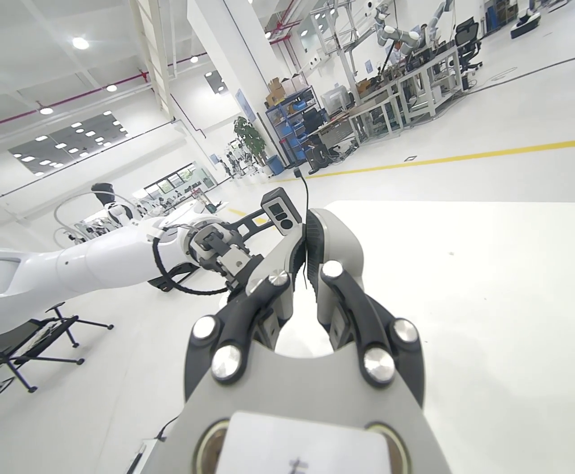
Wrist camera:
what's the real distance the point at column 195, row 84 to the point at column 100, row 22 approximately 7.0 feet
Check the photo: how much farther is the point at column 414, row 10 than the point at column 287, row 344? approximately 10.2 feet
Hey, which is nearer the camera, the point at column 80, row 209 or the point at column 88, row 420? the point at column 88, row 420
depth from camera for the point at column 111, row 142 approximately 18.5 feet
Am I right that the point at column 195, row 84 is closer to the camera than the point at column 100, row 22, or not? no
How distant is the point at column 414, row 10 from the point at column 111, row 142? approximately 25.7 feet
